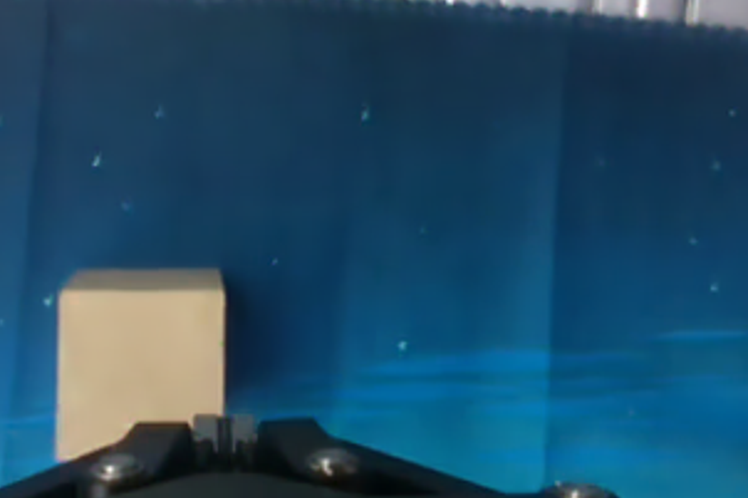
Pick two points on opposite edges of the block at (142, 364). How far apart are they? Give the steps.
Physical size ≈ 5.9 cm
Opposite edges: (58, 364), (224, 364)
Size in the image = 224 − 58 = 166 px
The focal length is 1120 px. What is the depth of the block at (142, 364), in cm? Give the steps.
Depth = focal length × physical size / size in the image = 1120 × 5.9 / 166 = 39.8 cm
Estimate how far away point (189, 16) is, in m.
0.46
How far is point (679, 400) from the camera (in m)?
0.47
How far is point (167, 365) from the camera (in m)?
0.40
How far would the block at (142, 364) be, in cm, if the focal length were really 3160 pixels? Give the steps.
Depth = focal length × physical size / size in the image = 3160 × 5.9 / 166 = 112.3 cm
